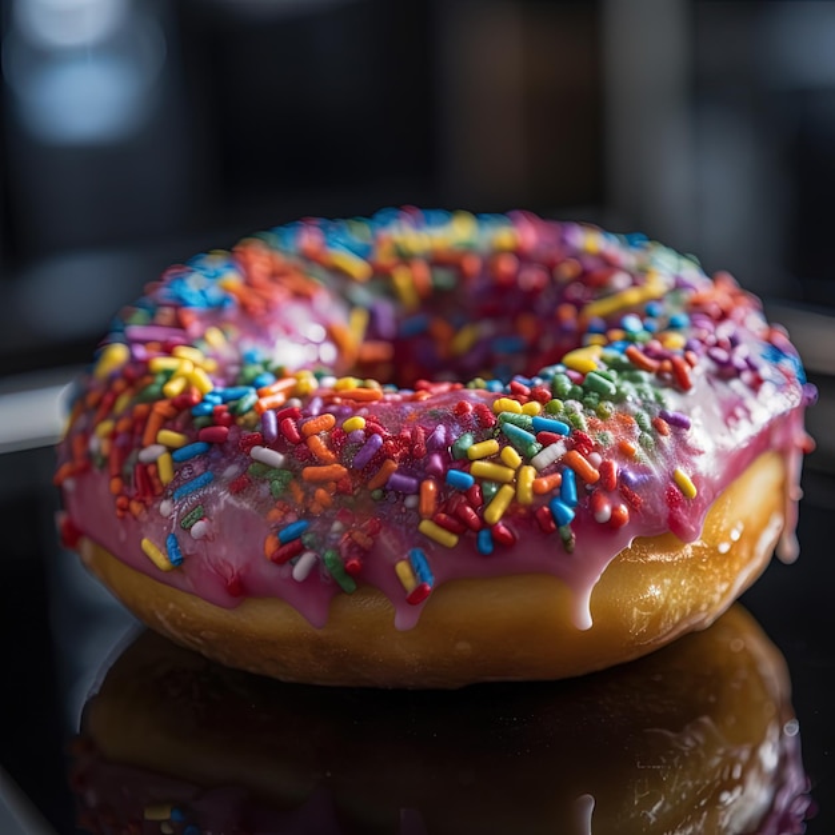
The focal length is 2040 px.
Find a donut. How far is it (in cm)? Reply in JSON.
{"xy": [435, 448], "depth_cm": 22.9}
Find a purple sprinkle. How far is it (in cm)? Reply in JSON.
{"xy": [155, 334], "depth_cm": 26.2}
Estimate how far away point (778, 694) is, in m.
0.239
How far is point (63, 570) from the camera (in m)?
0.279
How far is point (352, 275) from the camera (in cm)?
28.9
